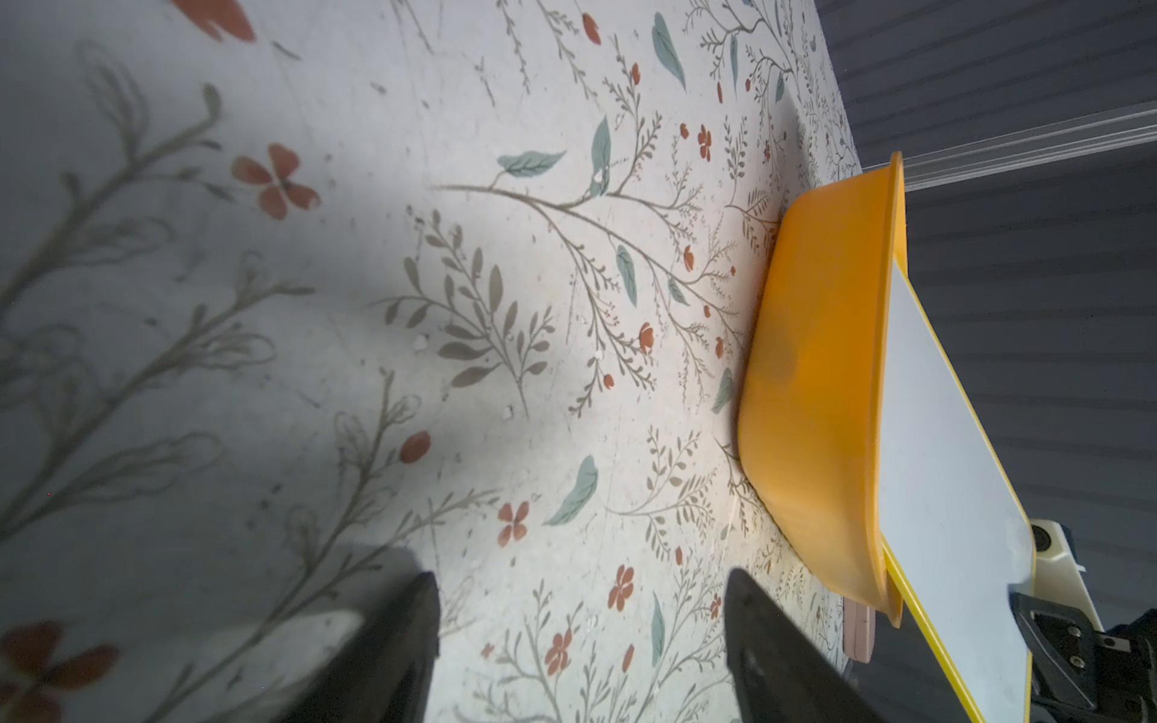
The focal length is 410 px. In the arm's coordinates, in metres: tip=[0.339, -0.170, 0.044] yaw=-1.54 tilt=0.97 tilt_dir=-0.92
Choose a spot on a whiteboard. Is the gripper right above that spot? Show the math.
Whiteboard: at (954, 525)
Spot straight below the gripper: (501, 556)
Offset right in the image ≈ 0.315 m
Offset up in the image ≈ -0.053 m, ignoring height (the point only appears above the landing spot because of the viewpoint)
Image right, in the arm's axes = (cos(yaw), sin(yaw)) = (cos(-1.54), sin(-1.54)) = (0.031, -1.000)
Image up, in the arm's axes = (-sin(yaw), cos(yaw)) = (1.000, 0.031)
Move = offset right · image right + offset up · image up = 0.315 · (0.031, -1.000) + (-0.053) · (1.000, 0.031) = (-0.043, -0.317) m
New position = tip + move = (0.339, -0.170) + (-0.043, -0.317) = (0.296, -0.487) m
Length of the move = √((-0.043)² + (-0.317)²) = 0.320 m
Lined up (within 0.02 m)? 0.320 ≥ 0.02, so no
